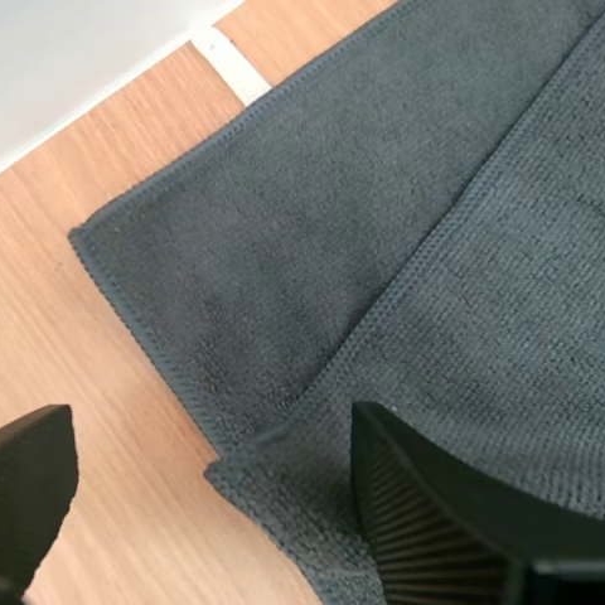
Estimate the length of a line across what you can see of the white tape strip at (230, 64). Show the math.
Real size ≈ 3.1 cm
Edge pixels: (203, 31), (259, 98)
Apparent size = √((259 − 203)² + (98 − 31)²) = 87 px
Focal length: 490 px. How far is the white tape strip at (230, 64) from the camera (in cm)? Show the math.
Distance = focal length × real size / apparent size = 490 × 3.1 / 87 = 17.5 cm
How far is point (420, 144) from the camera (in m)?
0.160
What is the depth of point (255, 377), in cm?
15.1
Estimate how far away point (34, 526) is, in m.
0.097
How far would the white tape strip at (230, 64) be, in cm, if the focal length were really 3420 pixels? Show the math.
Distance = focal length × real size / apparent size = 3420 × 3.1 / 87 = 121.9 cm
